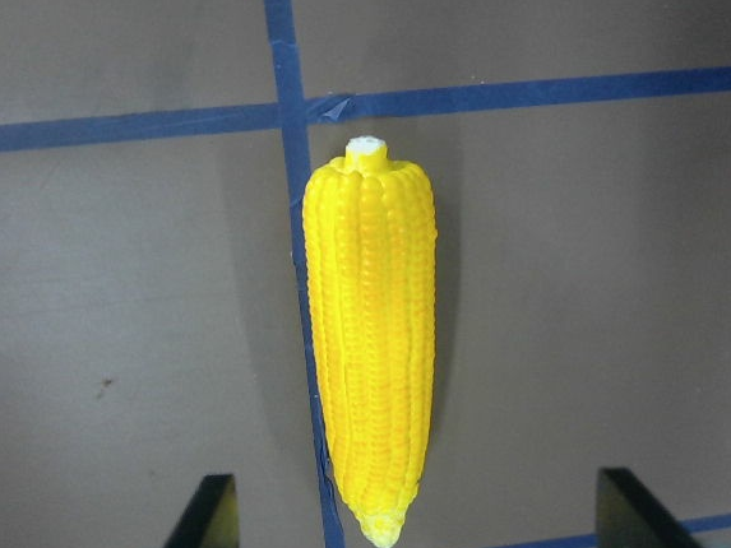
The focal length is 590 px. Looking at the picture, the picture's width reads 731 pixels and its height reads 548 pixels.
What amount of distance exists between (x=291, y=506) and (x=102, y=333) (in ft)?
0.410

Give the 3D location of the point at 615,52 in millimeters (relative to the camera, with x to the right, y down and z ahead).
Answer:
(100, -89, 236)

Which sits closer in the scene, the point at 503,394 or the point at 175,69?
the point at 175,69

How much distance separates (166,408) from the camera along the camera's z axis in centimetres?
27.0

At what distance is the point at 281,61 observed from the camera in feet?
0.739

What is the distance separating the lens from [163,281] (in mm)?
250

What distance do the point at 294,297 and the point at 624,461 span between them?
0.193 m

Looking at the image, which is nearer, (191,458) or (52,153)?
(52,153)

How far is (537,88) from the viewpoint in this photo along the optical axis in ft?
0.779

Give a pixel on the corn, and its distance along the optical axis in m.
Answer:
(369, 348), 0.217 m

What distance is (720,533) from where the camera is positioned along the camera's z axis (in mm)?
330

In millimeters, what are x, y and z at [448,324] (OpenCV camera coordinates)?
(38, 23, 270)

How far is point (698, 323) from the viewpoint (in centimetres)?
28.2

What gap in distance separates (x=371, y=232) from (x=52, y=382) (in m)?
0.164

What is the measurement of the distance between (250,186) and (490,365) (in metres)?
0.137

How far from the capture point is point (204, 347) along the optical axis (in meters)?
0.262

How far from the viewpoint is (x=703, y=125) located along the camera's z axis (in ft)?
0.819

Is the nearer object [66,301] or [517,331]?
[66,301]
